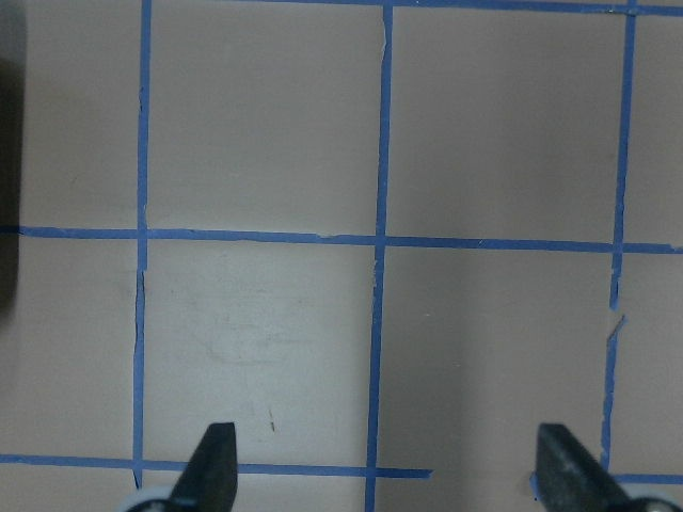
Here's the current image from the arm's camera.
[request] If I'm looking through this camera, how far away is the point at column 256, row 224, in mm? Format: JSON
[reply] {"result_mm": 504}
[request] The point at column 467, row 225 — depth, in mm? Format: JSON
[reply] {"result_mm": 505}
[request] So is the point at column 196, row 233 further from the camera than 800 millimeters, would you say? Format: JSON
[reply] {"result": false}
